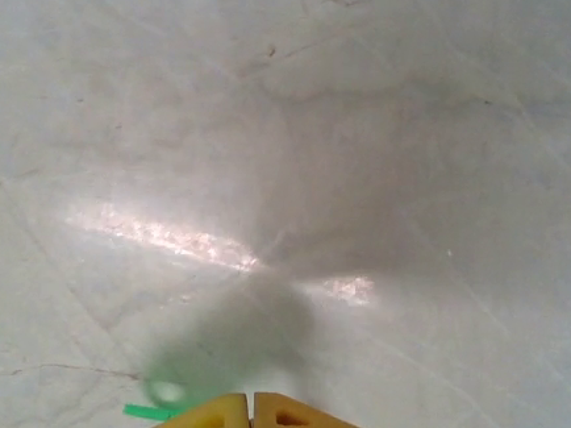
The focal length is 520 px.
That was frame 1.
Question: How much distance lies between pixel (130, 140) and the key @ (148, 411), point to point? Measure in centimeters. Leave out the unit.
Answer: 7.6

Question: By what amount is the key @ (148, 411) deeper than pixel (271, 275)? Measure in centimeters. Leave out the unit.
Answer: 2.4

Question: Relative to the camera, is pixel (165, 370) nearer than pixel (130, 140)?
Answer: no

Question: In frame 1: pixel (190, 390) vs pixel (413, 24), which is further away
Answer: pixel (190, 390)

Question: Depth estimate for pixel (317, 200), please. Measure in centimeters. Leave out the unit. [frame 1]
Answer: 10.1

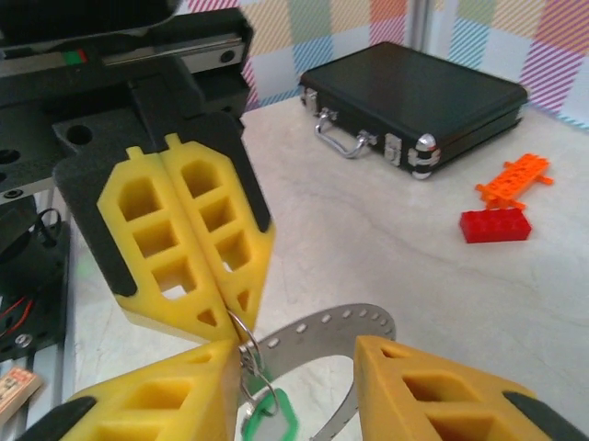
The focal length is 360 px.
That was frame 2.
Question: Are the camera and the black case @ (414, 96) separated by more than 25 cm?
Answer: yes

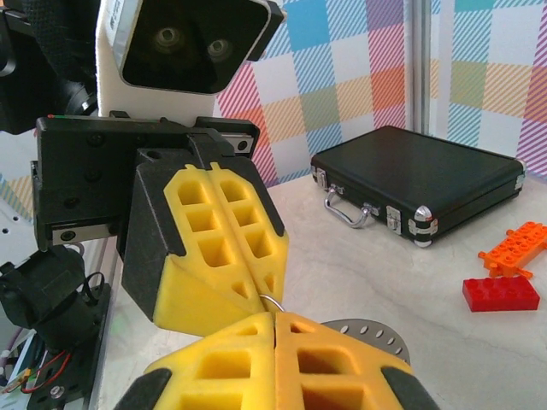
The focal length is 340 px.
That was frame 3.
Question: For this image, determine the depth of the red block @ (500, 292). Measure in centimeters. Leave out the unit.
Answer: 36.0

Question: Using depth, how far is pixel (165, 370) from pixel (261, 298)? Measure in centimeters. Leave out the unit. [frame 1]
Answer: 3.6

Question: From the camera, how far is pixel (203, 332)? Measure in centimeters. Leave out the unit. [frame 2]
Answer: 10.2

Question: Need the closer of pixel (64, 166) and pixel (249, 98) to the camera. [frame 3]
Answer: pixel (64, 166)

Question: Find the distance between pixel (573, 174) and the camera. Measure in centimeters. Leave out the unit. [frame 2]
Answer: 45.3

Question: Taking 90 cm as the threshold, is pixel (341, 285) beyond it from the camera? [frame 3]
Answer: no

